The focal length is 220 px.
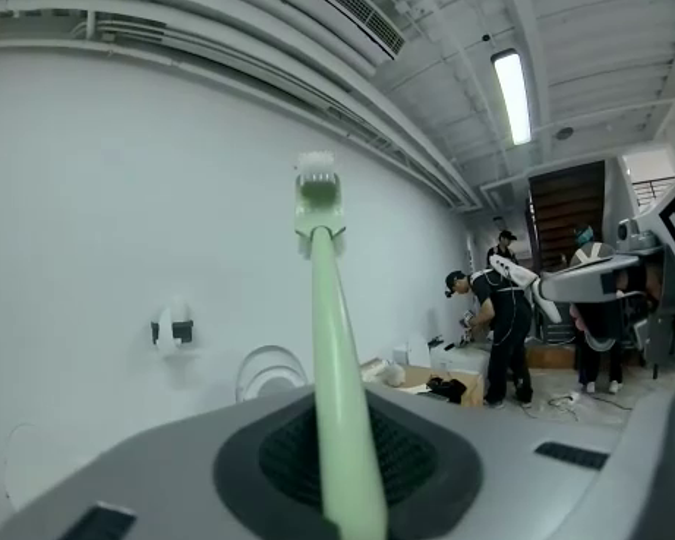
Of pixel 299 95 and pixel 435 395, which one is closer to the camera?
pixel 435 395

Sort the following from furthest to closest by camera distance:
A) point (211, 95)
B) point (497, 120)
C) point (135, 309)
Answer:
point (497, 120) → point (211, 95) → point (135, 309)

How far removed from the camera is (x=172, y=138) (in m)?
0.840

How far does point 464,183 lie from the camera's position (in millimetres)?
2569

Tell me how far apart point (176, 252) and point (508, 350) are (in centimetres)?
244.1

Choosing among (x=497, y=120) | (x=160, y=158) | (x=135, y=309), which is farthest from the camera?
(x=497, y=120)

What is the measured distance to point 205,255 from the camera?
929mm

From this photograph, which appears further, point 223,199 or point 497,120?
point 497,120

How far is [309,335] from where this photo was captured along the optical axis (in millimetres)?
1255

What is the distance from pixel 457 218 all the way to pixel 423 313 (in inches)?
95.38

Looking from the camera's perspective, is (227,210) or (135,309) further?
(227,210)

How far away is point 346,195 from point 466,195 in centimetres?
244.5

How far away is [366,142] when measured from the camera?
1767mm

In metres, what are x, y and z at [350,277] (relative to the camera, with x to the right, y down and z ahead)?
(0.093, 0.052, 1.554)

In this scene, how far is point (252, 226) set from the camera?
1.105 metres

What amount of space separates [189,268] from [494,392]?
2.542 m

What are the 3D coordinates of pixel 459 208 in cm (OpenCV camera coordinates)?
(205.8, -105.6, 341.3)

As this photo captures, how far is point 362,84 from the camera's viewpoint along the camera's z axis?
1173 mm

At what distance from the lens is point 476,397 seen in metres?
0.953

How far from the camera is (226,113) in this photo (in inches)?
41.17

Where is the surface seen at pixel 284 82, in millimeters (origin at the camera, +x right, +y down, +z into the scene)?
(-346, -1243, 1191)

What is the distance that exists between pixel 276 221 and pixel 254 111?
29.28 inches

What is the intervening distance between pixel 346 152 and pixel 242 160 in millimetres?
948
